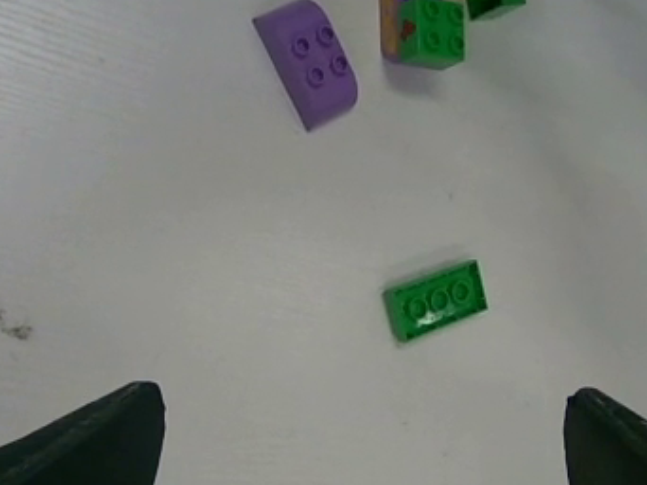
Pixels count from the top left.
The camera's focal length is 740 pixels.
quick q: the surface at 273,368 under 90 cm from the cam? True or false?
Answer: true
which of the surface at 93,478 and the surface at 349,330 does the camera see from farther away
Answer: surface at 349,330
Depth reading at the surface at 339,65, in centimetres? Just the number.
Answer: 39.4
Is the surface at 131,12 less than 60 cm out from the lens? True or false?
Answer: true
